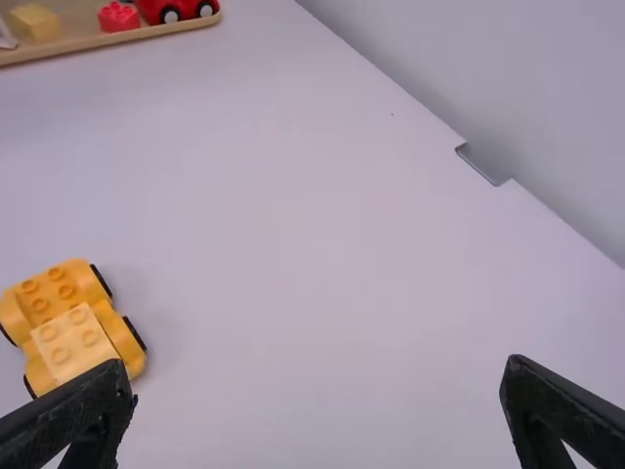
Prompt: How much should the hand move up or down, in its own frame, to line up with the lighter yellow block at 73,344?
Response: Down 0.072 metres.

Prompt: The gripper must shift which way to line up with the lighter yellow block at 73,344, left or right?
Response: Left.

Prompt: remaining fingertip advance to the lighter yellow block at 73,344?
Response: 0.093 metres.

